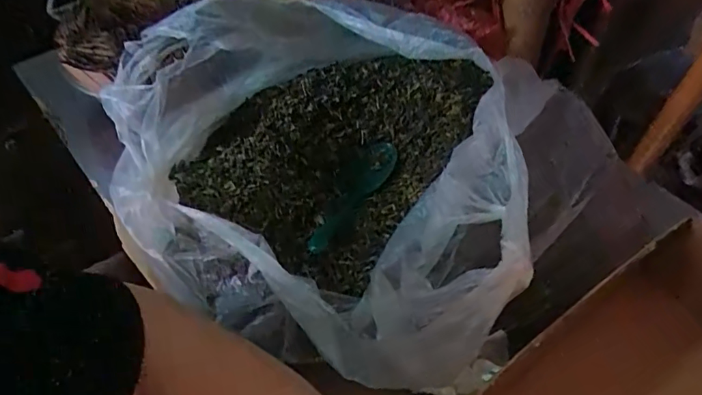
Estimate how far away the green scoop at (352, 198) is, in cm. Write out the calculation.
Edges: (386, 142), (308, 251)
Physical size ≈ 11.5 cm
Apparent size = √((386 - 308)² + (251 - 142)²) = 134 px
Focal length ≈ 490 px
Depth = focal length × physical size / apparent size = 490 × 11.5 / 134 = 42.1 cm
